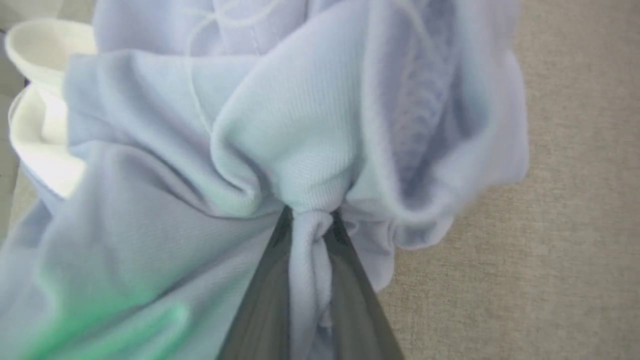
Q1. What's the depth to the spot at (580, 77)? Report lengths in cm.
A1. About 14.3 cm

Q2. The spot at (425, 301) or the spot at (559, 37): which one is farther away from the camera?
A2. The spot at (559, 37)

Q3. Give the depth of the spot at (592, 207) relative to the camera. Report lengths in cm.
A3. About 12.6 cm

Q4. What's the depth to the spot at (534, 296)? Report lengths in cm.
A4. About 11.8 cm

Q5. Less than 6 cm from the camera: is that where the spot at (566, 226) is? True or false?
A5. False

Q6. Judging from the image, how far is the spot at (559, 37) from the spot at (592, 207)? Report lengths in cm.
A6. About 10.7 cm

Q7. How far away from the viewer does the spot at (511, 213) sit? Report lengths in cm.
A7. About 12.7 cm

Q8. Please compute the straight-line distance between the spot at (566, 226) and the spot at (425, 301). Report lengths in cm.
A8. About 8.8 cm

